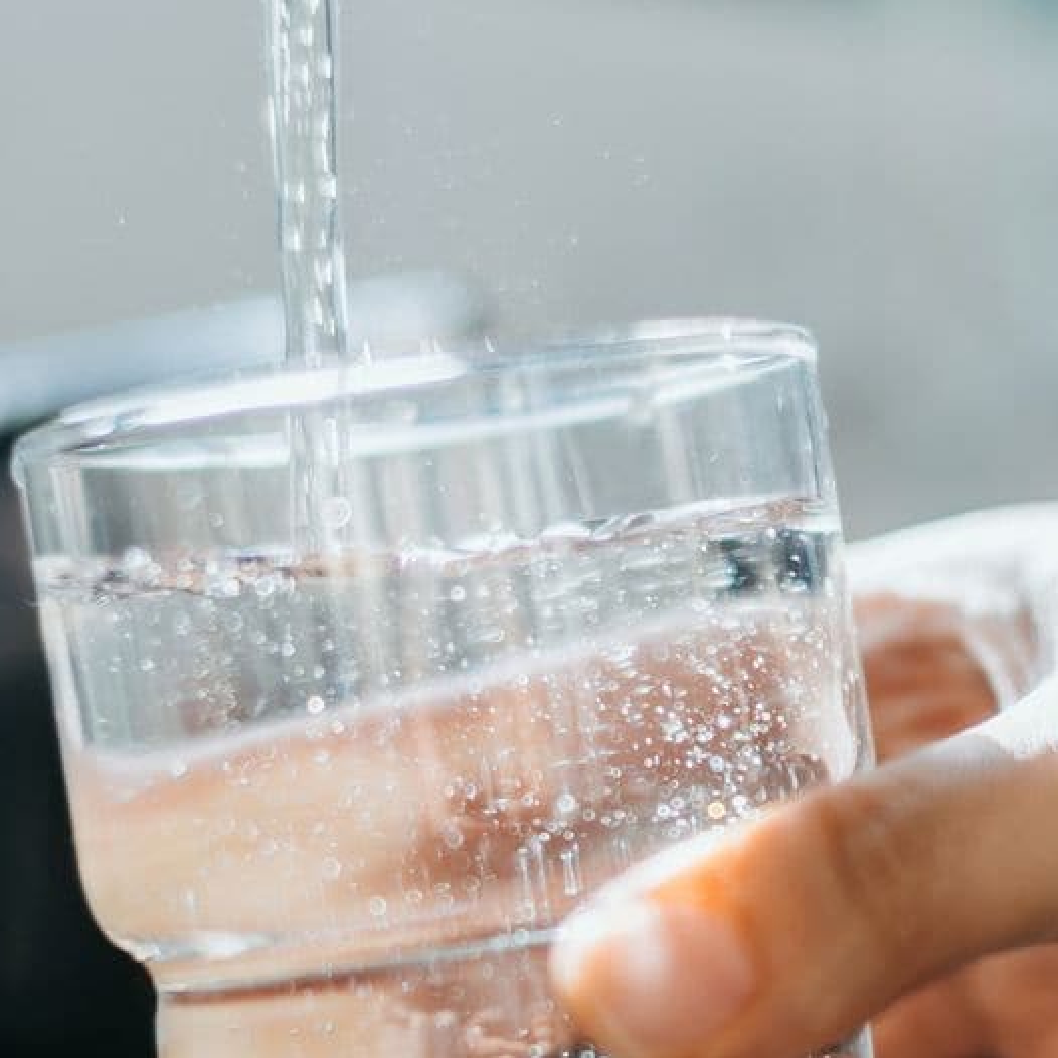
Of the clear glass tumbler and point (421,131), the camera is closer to the clear glass tumbler.
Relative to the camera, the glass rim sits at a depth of 37.7 centimetres.
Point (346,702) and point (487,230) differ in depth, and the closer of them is point (346,702).
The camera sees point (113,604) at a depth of 39.5 centimetres.
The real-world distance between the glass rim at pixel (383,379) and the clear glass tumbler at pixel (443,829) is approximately 4.2 centimetres.
